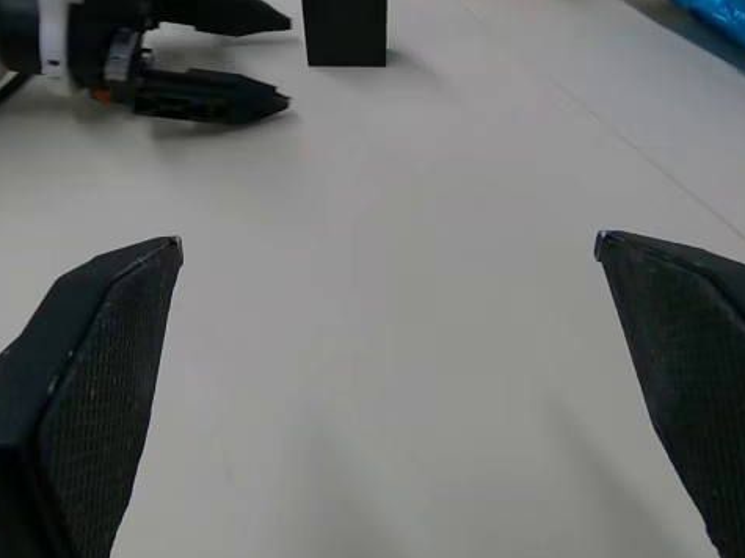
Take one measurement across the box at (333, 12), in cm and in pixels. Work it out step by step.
Actual size ≈ 4.3 cm
Edge pixels: (303, 12), (386, 12)
Apparent size = 386 − 303 = 83 px
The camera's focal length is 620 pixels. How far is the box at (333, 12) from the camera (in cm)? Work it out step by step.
Distance = focal length × actual size ÷ apparent size = 620 × 4.3 ÷ 83 = 32.1 cm
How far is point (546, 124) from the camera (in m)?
0.31
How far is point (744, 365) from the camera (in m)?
0.07
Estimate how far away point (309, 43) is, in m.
0.34
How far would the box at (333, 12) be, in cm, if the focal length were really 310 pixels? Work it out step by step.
Distance = focal length × actual size ÷ apparent size = 310 × 4.3 ÷ 83 = 16.1 cm
